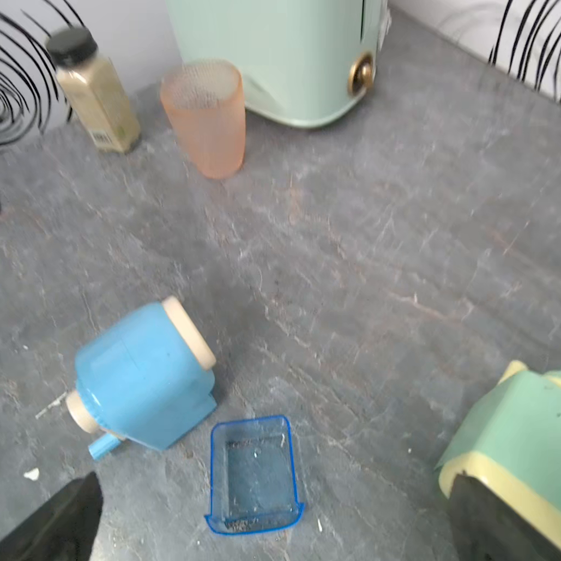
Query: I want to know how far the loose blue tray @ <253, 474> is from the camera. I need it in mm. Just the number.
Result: 240
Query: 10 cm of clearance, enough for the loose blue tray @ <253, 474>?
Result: Yes.
